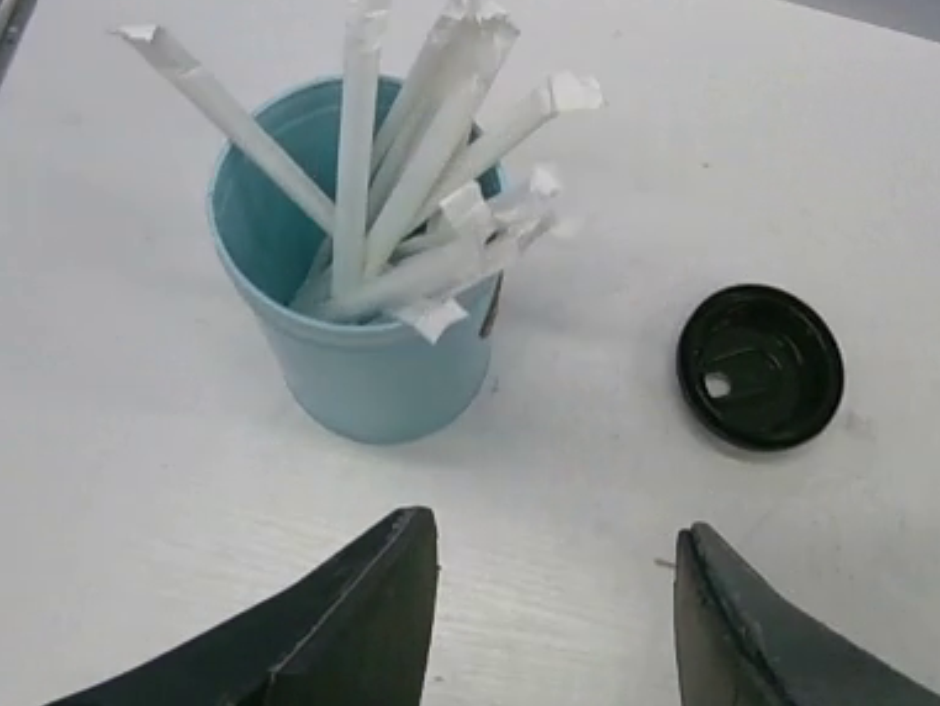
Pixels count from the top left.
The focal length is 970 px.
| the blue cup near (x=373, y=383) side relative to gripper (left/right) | Left |
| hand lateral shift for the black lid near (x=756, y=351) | 9 centimeters right |
